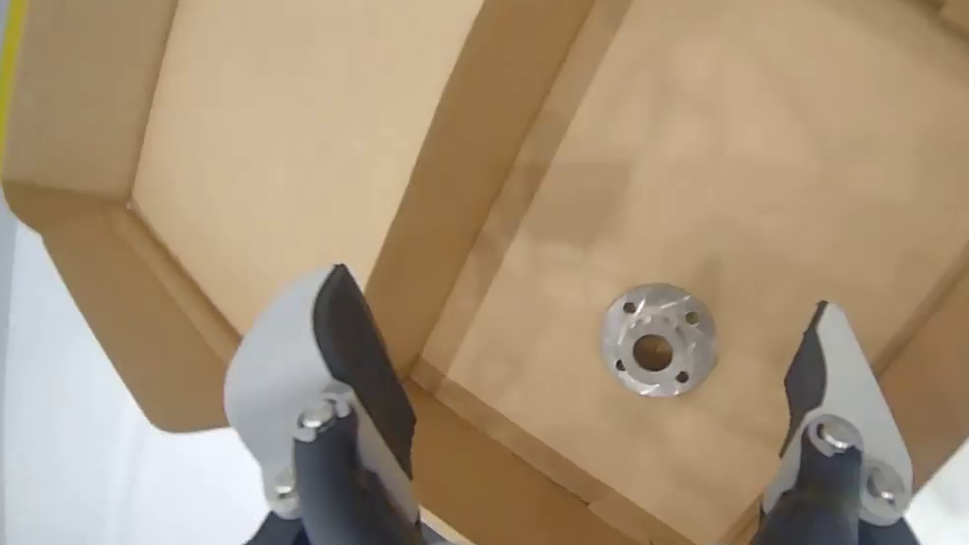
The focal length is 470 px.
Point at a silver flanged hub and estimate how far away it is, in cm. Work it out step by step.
Position in the image: (655, 333)
Edge pixels: (601, 340), (715, 340)
Apparent size = 715 − 601 = 114 px
Actual size ≈ 5.5 cm
Depth = focal length × actual size ÷ apparent size = 470 × 5.5 ÷ 114 = 22.7 cm
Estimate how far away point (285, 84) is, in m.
0.214
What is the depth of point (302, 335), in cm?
9.2
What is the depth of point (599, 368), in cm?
24.9
